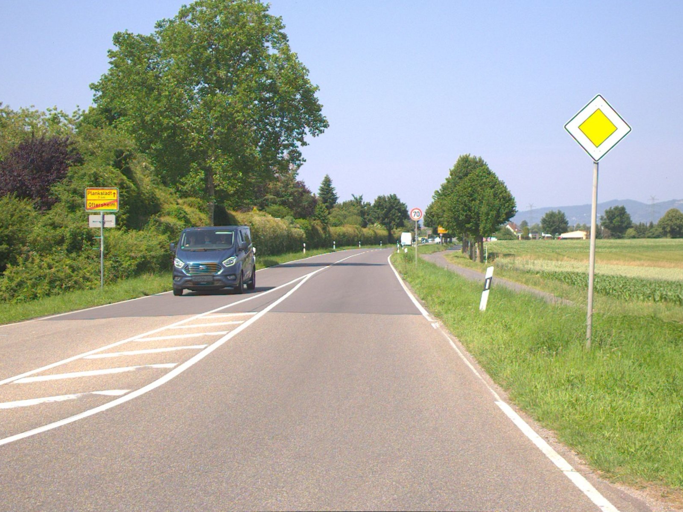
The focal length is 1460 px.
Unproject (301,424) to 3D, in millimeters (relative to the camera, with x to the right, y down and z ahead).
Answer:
(-328, 1365, 11949)

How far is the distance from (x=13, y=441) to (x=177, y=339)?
427 inches

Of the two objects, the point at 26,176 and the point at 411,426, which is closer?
the point at 411,426

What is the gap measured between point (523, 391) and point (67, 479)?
5.97 m

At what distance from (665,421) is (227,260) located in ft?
102

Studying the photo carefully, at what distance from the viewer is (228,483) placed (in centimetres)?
901

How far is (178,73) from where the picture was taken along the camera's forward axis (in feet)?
255

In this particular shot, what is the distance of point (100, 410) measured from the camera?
1276 cm

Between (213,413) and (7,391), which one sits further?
(7,391)

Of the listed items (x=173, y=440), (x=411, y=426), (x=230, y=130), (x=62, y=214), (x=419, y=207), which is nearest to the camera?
(x=173, y=440)

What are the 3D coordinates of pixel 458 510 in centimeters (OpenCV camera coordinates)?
(65, 141, 814)

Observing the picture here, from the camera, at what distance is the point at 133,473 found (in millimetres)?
9343

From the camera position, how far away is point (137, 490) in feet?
28.9

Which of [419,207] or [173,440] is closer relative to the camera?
[173,440]

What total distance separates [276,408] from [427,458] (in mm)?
3070

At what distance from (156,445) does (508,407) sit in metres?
3.97

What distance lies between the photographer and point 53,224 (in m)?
51.9

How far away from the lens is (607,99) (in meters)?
17.4

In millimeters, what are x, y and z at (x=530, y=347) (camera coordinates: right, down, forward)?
(2309, 1104, 17834)

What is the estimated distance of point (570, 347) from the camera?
54.9ft

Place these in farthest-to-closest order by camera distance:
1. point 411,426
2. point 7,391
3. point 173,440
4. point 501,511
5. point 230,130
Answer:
point 230,130 → point 7,391 → point 411,426 → point 173,440 → point 501,511

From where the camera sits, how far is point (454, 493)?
28.7 ft

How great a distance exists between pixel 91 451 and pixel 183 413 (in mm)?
2338
